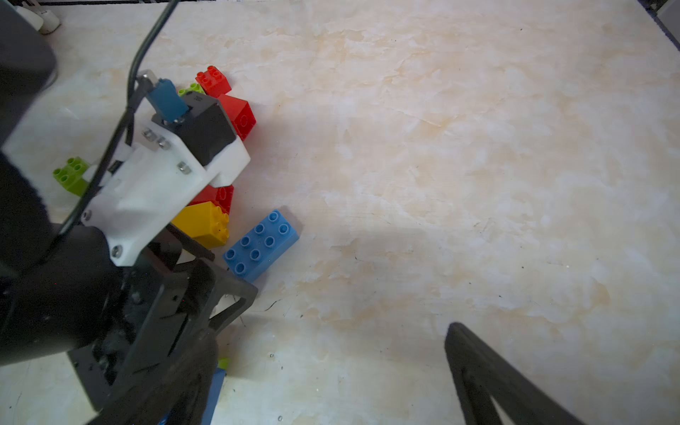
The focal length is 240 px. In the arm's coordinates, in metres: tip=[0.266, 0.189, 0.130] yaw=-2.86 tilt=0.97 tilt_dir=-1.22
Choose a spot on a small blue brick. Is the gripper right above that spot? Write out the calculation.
Small blue brick: pixel (260, 247)
Going straight down, the gripper lands at: (346, 343)
Offset right in the image ≈ -0.077 m
Offset up in the image ≈ 0.072 m
Image right, in the arm's axes = (cos(yaw), sin(yaw)) = (cos(-2.86), sin(-2.86)) = (-0.961, -0.278)
Image up, in the arm's axes = (-sin(yaw), cos(yaw)) = (0.278, -0.961)
Move = offset right * image right + offset up * image up = -0.077 * (-0.961, -0.278) + 0.072 * (0.278, -0.961) = (0.094, -0.048) m
New position = tip + move = (0.266, 0.189) + (0.094, -0.048) = (0.360, 0.141) m
Length of the move = sqrt(0.094^2 + (-0.048)^2) = 0.106 m
Lined up (within 0.02 m)? 0.106 >= 0.02, so no
